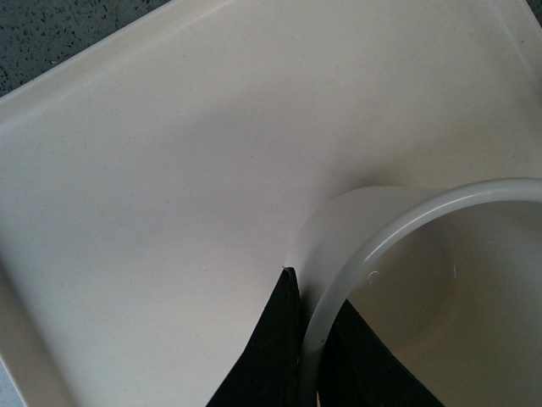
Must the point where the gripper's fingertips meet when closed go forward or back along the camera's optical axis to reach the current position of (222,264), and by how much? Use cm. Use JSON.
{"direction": "forward", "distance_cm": 6.8}

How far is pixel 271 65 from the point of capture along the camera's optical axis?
0.172m

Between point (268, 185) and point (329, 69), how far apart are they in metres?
0.066

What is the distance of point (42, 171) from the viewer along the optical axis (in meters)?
0.173

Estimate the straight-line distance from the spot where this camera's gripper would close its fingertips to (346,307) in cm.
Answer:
2.4

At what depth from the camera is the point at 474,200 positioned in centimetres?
6.8

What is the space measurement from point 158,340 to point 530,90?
0.222 meters

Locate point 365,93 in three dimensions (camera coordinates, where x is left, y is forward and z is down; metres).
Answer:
(-0.048, 0.170, -0.058)

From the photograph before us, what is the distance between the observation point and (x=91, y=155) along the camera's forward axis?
173 millimetres

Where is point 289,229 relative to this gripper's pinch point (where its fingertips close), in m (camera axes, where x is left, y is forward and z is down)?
(0.000, 0.067, -0.011)

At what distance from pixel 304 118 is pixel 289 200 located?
4.2 cm

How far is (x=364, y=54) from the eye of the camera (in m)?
0.171

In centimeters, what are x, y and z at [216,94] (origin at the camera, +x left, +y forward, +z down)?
(2.8, 17.3, -5.8)

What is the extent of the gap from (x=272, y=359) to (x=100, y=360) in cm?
14.3

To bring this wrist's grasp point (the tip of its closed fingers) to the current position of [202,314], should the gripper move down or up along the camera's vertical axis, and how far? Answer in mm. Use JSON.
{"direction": "down", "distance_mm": 31}

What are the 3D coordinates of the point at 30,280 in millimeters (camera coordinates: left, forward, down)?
(123, 172, 37)

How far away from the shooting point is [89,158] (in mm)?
173

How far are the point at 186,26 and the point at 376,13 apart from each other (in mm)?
98

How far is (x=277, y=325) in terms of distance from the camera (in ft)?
0.241

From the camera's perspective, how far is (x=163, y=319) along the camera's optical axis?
16.9 cm

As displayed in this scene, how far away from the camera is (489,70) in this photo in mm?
167

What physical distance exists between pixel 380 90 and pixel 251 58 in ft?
0.221
